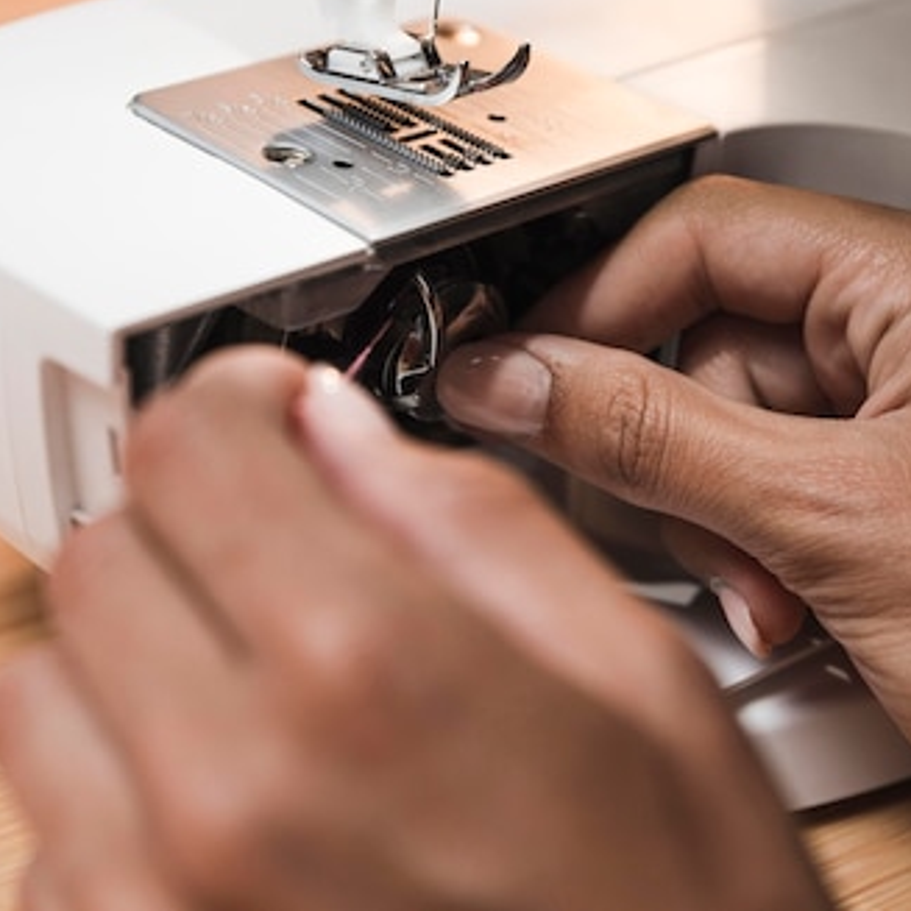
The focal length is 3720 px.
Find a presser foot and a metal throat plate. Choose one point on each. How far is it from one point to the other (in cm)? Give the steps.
Presser foot: pixel (408, 82), depth ≈ 55.0 cm
Metal throat plate: pixel (422, 143), depth ≈ 54.4 cm
Gap in the image plane ≈ 1.0 cm
Depth gap = 55.0 − 54.4 = 0.6 cm
Distance = √(gap in the image plane² + depth gap²) = √(1.0² + 0.6²) = 1.2 cm
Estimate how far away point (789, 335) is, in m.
0.56
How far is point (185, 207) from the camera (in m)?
0.53
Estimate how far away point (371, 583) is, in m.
0.38
